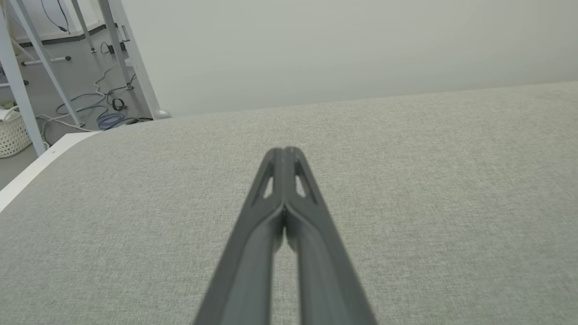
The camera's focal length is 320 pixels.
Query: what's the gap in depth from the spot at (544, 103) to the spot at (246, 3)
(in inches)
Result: About 7.4 inches.
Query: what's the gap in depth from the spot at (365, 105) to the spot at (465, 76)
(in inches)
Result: About 8.0 inches.
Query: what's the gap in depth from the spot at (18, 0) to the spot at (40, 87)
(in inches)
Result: About 31.8 inches.
